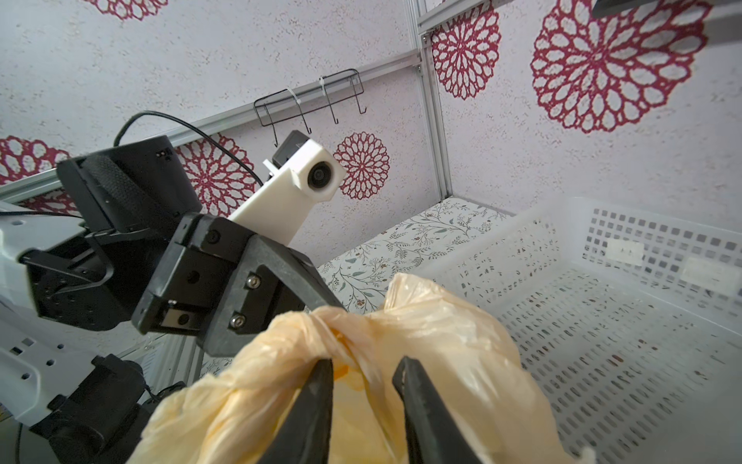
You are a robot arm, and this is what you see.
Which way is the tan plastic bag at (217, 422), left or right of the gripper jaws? left
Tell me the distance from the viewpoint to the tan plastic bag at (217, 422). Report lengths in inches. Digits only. 3.1
